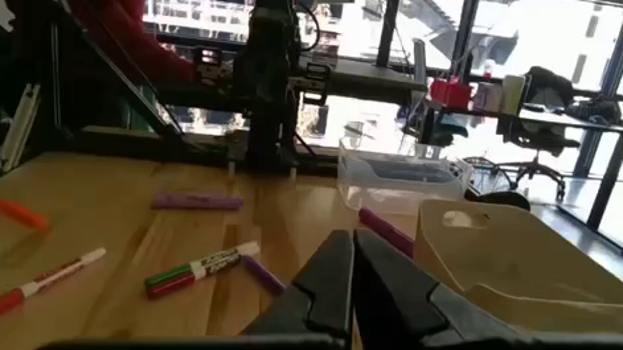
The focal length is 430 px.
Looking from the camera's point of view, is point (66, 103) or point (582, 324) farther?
point (66, 103)

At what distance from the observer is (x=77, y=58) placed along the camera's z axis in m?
0.69

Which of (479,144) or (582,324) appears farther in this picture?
(479,144)

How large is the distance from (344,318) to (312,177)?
0.71 m

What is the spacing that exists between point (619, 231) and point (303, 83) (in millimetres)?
3427

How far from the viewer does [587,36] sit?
340.0cm

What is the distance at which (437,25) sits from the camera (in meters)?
3.34

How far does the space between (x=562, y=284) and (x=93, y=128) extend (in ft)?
2.47

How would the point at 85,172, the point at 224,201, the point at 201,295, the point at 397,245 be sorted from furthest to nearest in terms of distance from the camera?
1. the point at 85,172
2. the point at 224,201
3. the point at 397,245
4. the point at 201,295

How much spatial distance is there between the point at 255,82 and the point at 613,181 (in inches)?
127.48

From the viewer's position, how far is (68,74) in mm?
699

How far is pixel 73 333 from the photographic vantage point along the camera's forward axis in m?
0.34

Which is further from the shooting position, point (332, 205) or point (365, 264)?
point (332, 205)

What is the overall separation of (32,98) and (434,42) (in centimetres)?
319.1

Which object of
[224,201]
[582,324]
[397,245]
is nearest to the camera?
[582,324]

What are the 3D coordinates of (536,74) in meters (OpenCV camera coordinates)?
(1.457, -0.651, 2.753)

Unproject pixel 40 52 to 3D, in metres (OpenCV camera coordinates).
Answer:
(-0.419, -0.190, 0.661)

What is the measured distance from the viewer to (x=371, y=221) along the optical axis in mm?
595

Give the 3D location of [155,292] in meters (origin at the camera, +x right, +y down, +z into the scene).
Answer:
(-0.140, 0.106, 0.387)

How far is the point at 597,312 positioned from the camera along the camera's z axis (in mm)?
322

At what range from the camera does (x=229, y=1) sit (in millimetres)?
3289

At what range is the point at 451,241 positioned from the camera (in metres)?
0.50

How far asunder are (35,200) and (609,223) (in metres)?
3.75
